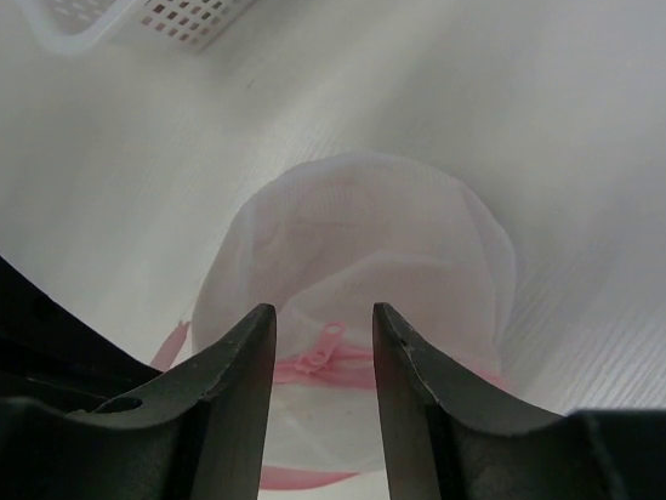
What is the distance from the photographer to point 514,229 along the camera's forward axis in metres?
0.269

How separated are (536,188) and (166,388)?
240 millimetres

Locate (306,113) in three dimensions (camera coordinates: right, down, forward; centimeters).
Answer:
(-1.8, -9.2, 32.1)

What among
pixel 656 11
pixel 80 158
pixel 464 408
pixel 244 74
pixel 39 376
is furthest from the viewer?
pixel 80 158

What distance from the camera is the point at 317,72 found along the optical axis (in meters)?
0.318

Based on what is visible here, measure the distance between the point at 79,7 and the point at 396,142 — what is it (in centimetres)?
21.9

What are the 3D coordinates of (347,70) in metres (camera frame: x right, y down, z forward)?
(0.010, -0.117, 0.310)

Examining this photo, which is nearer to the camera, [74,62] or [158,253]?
[158,253]

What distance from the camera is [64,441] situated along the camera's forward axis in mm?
39

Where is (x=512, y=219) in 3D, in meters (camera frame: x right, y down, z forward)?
(0.102, -0.018, 0.270)

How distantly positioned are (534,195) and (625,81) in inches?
2.96

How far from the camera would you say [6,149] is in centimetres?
43.3

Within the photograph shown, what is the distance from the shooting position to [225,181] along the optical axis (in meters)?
0.343

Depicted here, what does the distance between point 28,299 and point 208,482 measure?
0.337ft

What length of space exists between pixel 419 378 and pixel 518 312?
0.656 ft

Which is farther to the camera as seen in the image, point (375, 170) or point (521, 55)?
point (375, 170)

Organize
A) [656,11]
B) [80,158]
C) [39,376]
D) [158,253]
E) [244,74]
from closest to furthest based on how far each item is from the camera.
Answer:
1. [39,376]
2. [656,11]
3. [244,74]
4. [158,253]
5. [80,158]

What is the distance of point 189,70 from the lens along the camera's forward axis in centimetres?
35.8

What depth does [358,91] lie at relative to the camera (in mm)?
307

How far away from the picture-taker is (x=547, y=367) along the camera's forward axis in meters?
0.261

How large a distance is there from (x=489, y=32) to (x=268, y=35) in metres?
0.150

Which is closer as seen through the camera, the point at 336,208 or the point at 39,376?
the point at 39,376

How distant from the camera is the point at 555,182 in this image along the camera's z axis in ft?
0.860
